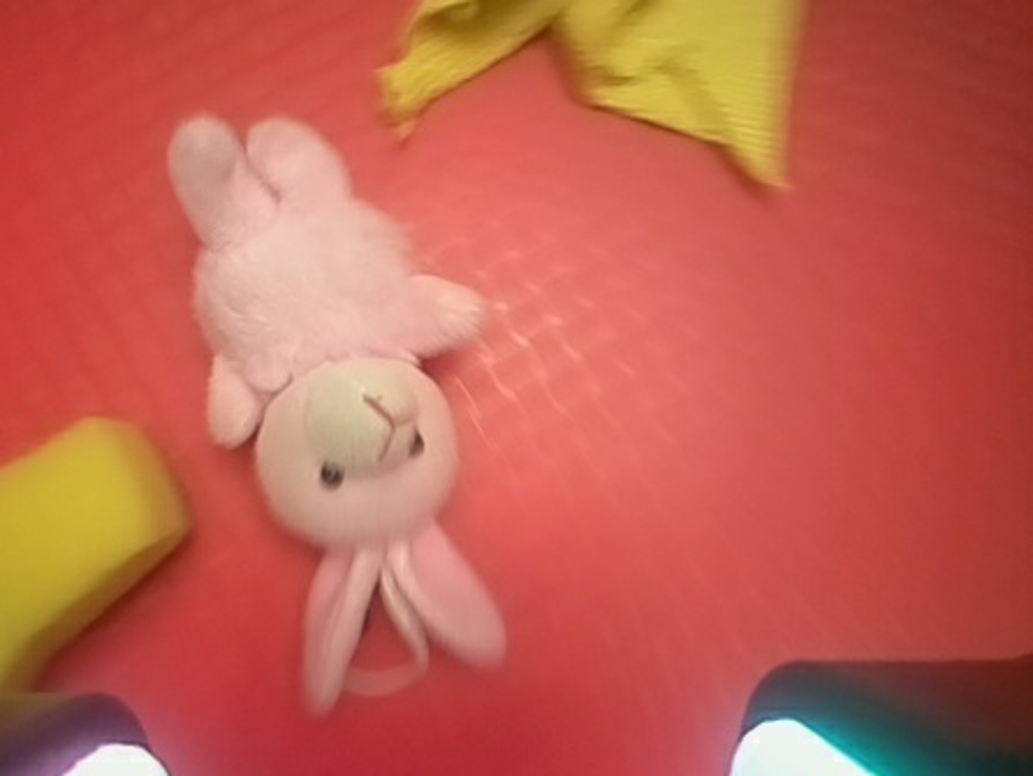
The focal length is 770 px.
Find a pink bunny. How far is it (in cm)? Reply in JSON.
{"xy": [316, 313], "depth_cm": 13.3}
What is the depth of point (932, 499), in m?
0.17
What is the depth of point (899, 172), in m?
0.17
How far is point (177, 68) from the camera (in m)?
0.17
